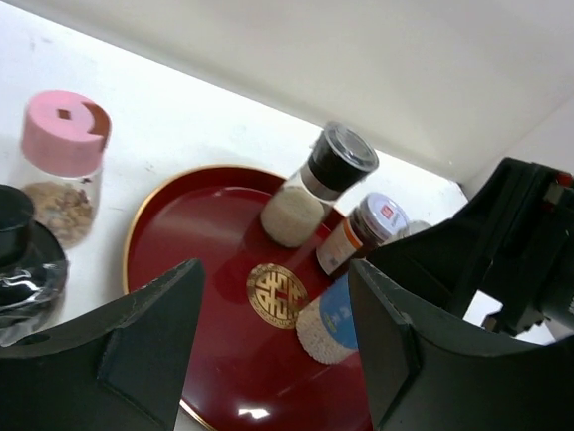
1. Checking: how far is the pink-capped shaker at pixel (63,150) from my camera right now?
Around 23.3 centimetres
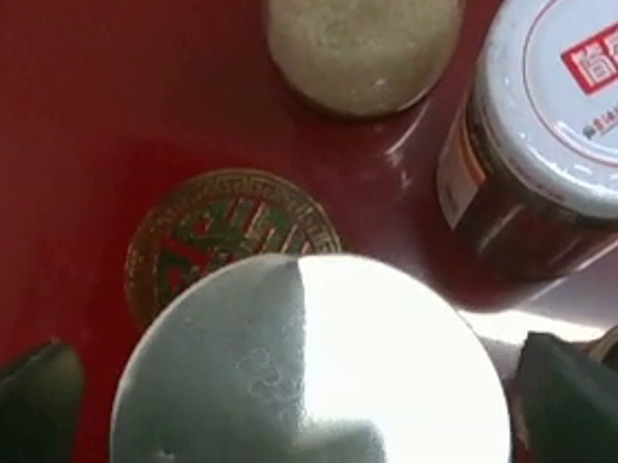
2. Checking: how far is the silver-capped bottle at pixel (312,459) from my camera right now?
Around 11.9 centimetres
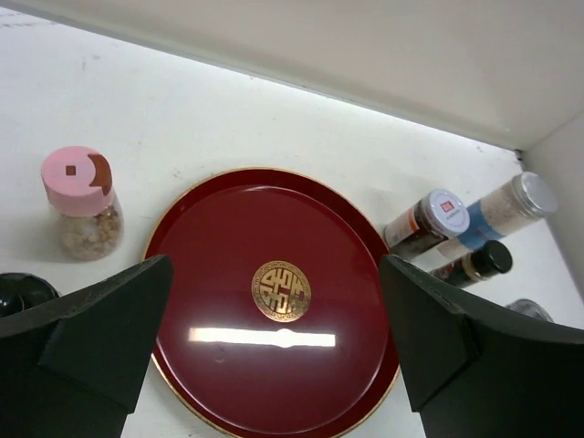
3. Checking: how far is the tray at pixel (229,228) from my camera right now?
Around 41.1 centimetres
